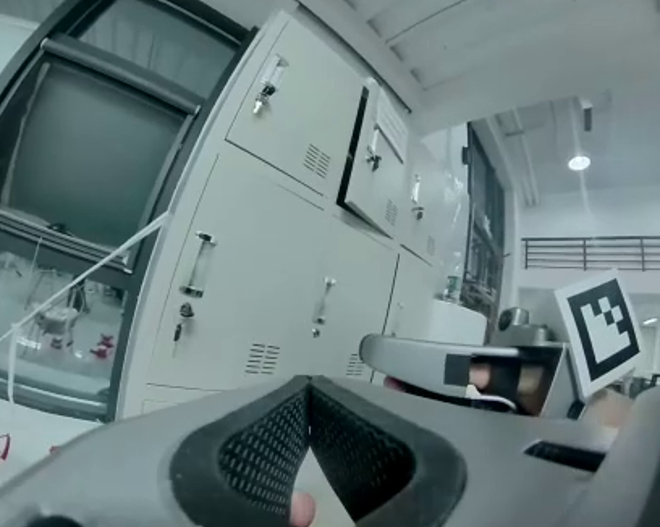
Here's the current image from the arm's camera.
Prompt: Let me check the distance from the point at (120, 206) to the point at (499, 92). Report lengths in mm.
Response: 2299mm

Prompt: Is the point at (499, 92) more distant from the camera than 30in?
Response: yes

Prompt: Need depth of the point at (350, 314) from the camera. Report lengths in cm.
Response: 62.2cm

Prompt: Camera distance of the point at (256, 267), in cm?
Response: 44.6cm

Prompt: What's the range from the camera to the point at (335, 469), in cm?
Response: 8.3cm

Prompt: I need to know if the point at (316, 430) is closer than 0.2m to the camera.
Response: yes

